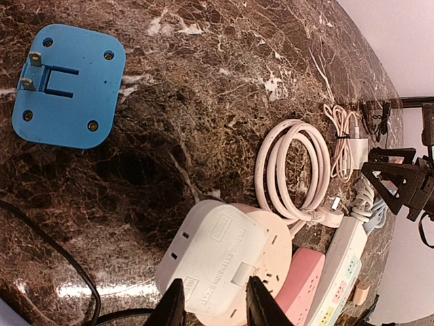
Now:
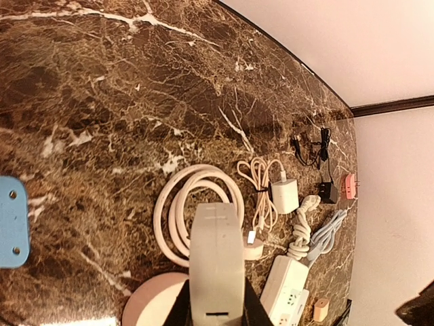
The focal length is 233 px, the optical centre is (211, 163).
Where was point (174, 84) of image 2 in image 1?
[274, 14]
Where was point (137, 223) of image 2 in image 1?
[236, 133]
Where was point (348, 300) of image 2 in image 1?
[377, 295]
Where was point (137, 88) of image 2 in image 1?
[244, 5]
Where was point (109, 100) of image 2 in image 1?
[220, 6]
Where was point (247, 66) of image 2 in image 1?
[327, 23]
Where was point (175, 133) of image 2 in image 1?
[276, 56]
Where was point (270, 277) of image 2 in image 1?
[336, 237]
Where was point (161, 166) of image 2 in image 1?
[264, 82]
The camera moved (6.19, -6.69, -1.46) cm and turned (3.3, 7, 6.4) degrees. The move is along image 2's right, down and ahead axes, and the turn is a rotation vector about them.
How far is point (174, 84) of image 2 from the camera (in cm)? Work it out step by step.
Same point in image 1: (274, 14)
Lens distortion: too large to triangulate
Depth by eye ~ 23.2 cm
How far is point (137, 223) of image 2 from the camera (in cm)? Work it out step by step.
Same point in image 1: (236, 133)
Lens distortion: small
Without the rotation = (236, 133) rotated by (-3.3, -7, -6.4) degrees = (205, 146)
Shift in y = 146 - 223 = -77 px
Pixels from centre = 146 - 163 = -17 px
Depth = (focal length * move down - pixels from centre * move ahead) / shift = (233 * (-6.69) - (-17) * (-1.46)) / (-77) = (-1558.77 - 24.82) / (-77) = -1583.59 / (-77) = 20.6 cm
